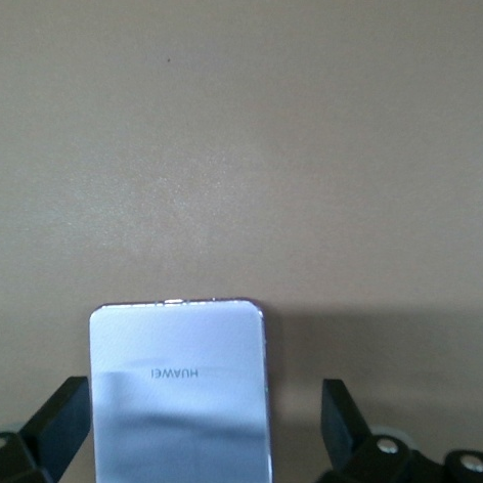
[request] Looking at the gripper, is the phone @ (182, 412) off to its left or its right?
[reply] left
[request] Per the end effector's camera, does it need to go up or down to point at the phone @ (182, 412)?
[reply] down
